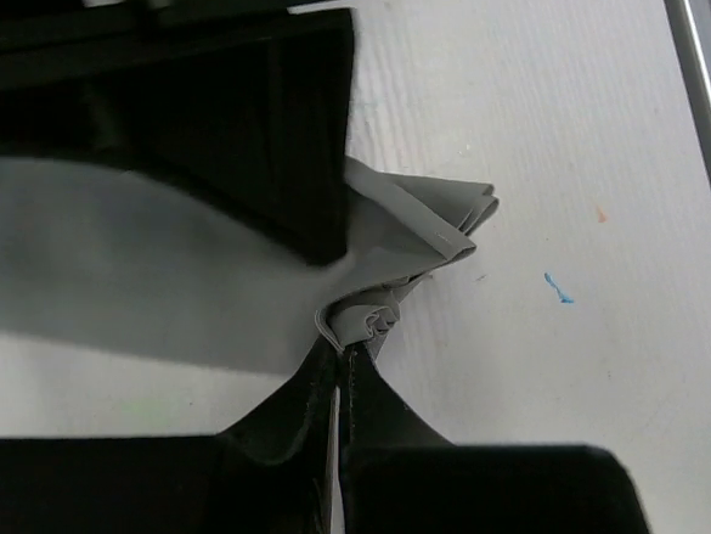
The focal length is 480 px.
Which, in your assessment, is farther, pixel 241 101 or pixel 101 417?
pixel 101 417

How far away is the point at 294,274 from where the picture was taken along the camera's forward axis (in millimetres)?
173

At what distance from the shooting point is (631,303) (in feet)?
0.625

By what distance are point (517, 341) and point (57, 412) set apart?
0.544 feet

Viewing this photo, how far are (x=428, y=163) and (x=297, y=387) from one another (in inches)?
4.47

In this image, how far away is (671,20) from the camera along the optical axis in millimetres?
201

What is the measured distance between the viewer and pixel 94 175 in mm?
166

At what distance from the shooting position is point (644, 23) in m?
0.199

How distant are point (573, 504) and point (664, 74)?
0.751 feet

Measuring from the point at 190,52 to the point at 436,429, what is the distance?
147mm

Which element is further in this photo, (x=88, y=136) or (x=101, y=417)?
(x=101, y=417)

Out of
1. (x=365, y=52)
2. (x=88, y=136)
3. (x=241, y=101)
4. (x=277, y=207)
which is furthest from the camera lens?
(x=365, y=52)

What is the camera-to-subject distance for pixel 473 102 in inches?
7.36

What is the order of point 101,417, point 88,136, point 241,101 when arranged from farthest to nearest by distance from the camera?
point 101,417
point 241,101
point 88,136

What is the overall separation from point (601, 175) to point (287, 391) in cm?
16.2

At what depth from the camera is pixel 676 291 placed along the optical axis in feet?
0.634

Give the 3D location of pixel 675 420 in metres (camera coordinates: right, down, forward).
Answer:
(0.133, 0.064, 0.190)

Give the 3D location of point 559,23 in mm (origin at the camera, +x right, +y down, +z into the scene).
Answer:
(86, -102, 194)

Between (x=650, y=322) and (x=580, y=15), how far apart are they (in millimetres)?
133

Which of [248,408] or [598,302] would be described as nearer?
[248,408]

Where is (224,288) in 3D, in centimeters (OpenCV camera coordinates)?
(-4.7, 0.8, 17.0)

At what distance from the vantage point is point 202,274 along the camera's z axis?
0.169 m

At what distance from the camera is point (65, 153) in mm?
95
